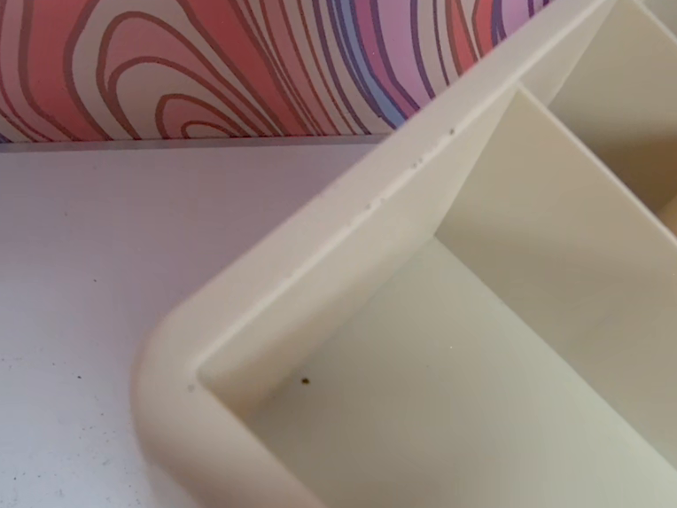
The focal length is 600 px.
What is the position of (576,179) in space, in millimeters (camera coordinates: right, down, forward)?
(56, -16, 133)

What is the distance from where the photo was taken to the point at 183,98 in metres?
0.434

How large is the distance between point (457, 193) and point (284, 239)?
6.6 centimetres

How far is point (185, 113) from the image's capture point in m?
0.444

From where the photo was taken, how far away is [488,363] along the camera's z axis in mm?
155

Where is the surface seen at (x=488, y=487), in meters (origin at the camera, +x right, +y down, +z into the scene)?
(0.038, 0.056, 0.142)

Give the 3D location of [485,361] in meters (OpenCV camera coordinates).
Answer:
(0.040, 0.028, 0.155)

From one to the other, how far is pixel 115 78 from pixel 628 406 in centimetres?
36.3

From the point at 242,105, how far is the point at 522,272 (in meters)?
0.334

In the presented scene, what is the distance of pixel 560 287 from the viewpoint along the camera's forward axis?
149 millimetres

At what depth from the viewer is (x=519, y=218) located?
14.7 cm

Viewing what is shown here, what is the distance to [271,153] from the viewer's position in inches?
17.98

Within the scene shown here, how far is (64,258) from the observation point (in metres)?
0.384

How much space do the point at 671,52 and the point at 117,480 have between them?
31.7cm

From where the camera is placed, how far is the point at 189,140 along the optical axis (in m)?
0.456

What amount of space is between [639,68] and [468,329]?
86 millimetres

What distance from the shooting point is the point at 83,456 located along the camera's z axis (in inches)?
13.08

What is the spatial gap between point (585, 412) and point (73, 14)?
1.123 feet
